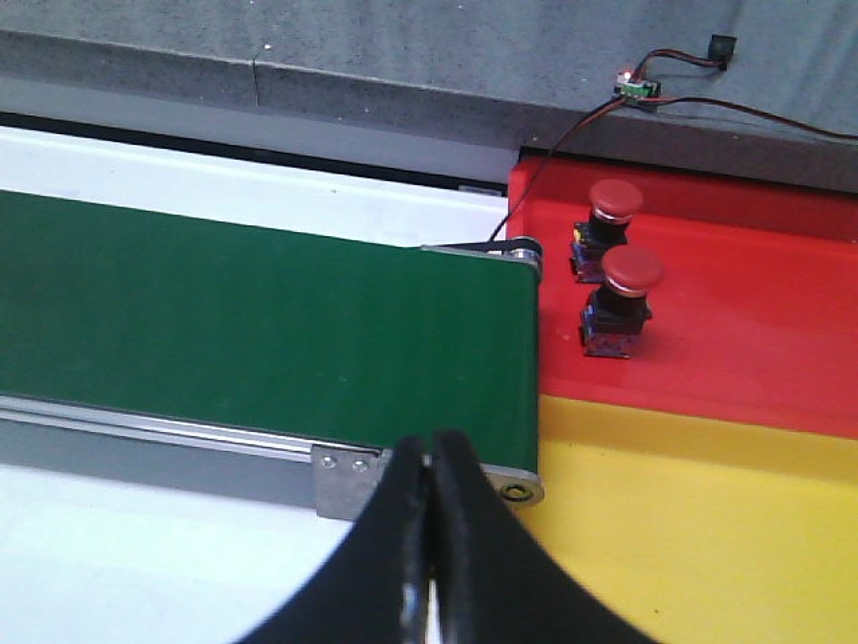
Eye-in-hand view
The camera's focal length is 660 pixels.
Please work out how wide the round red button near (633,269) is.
3.6 centimetres

